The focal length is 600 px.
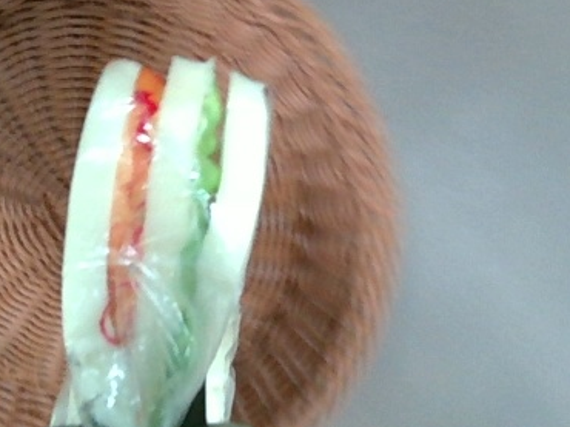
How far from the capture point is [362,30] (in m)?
0.30

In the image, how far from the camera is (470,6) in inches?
11.76

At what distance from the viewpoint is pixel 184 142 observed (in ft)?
0.46

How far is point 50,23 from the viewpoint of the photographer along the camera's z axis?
0.892 ft

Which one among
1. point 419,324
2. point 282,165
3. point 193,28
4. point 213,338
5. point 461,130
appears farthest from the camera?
point 419,324

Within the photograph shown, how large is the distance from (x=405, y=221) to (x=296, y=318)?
0.08 metres

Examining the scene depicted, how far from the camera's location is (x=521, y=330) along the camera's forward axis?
34.8 centimetres

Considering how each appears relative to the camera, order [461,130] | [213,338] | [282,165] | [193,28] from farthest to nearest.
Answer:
1. [461,130]
2. [282,165]
3. [193,28]
4. [213,338]

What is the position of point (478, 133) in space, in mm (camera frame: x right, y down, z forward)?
(100, -42, 316)

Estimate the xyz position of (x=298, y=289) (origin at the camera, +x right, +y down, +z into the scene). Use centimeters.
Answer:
(0.6, 3.8, 30.9)

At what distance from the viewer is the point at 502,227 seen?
13.04 inches

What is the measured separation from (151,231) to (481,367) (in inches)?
10.69

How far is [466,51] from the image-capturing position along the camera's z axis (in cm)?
30.5

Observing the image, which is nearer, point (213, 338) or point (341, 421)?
point (213, 338)

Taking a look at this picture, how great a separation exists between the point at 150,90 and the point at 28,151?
0.584 ft

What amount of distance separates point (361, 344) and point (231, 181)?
15.7 centimetres

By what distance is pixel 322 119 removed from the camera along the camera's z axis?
0.862ft

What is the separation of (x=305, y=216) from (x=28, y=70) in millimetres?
155

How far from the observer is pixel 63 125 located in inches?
11.49

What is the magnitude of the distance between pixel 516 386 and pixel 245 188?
10.79 inches

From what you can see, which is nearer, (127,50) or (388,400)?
(127,50)

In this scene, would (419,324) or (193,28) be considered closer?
(193,28)

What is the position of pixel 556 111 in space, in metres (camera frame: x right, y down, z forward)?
(0.139, -0.053, 0.317)
